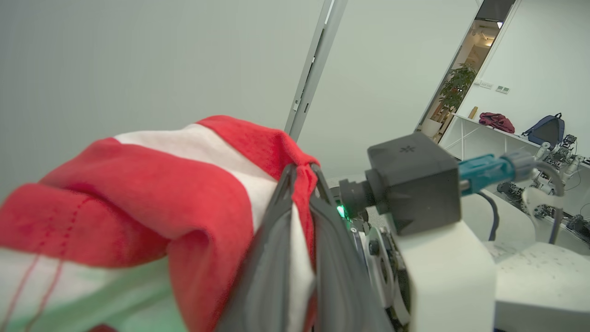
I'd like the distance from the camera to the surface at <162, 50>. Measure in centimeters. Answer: It's 46.4 centimeters away.
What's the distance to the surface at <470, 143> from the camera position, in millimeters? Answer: The surface at <470, 143> sits about 3376 millimeters away.
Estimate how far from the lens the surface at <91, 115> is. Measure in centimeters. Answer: Its depth is about 44.4 centimeters.
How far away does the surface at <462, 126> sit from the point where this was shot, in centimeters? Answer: Its depth is about 346.7 centimeters.
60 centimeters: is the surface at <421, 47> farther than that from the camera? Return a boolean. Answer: true
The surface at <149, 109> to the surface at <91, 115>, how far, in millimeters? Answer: ~107 millimeters
